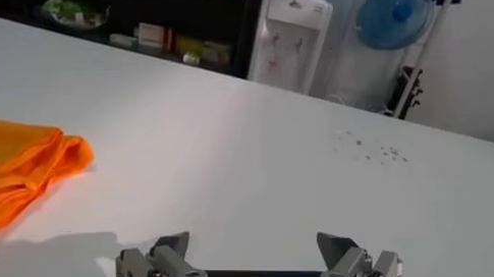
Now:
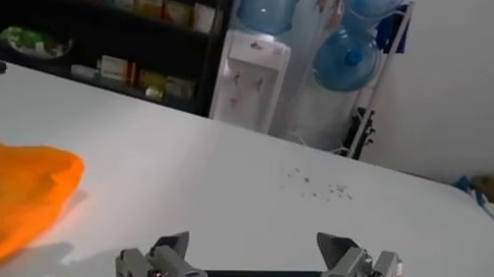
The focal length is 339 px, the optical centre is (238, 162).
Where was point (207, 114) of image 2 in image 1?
[245, 77]
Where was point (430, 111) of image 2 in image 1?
[486, 68]
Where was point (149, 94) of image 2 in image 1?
[186, 60]
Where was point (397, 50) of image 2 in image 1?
[453, 0]
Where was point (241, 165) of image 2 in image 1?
[291, 128]
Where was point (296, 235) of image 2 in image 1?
[352, 198]
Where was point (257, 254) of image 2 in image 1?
[313, 215]
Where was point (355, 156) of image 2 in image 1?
[401, 118]
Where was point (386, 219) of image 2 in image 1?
[444, 182]
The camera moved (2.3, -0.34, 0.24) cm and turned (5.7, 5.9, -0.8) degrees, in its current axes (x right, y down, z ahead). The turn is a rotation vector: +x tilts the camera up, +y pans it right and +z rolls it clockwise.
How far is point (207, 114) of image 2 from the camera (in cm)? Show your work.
Same point in image 1: (245, 77)
Lens distortion: small
Corrected for the turn = (245, 77) rotated by (-5.7, -5.9, 0.8) degrees = (211, 112)
Shift in x = 211 - 207 = 4 px, too small to triangulate
Depth ≈ 177.6 cm
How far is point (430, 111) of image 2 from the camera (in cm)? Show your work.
Same point in image 1: (486, 68)
Lens distortion: small
Corrected for the turn = (486, 68) rotated by (-5.7, -5.9, 0.8) degrees = (433, 111)
Shift in x = 433 - 430 = 3 px, too small to triangulate
Depth ≈ 186.4 cm
